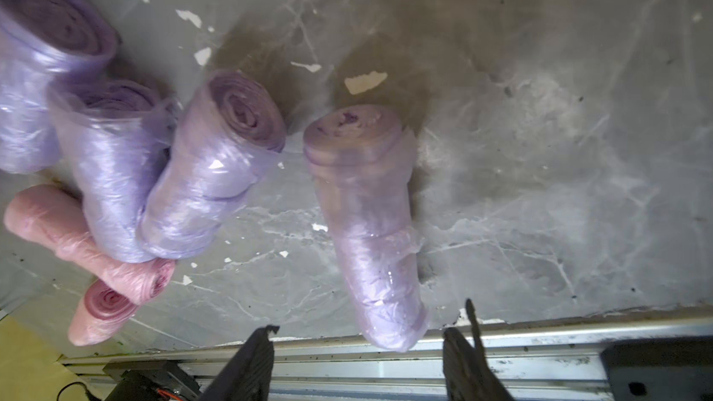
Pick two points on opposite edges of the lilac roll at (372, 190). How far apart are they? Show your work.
Physical size ≈ 10.1 cm
Endpoints: (348, 107), (417, 341)
Size in the image = √((417 - 348)² + (341 - 107)²) = 244 px
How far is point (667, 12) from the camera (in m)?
0.08
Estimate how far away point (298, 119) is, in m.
0.13
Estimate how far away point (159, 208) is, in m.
0.13
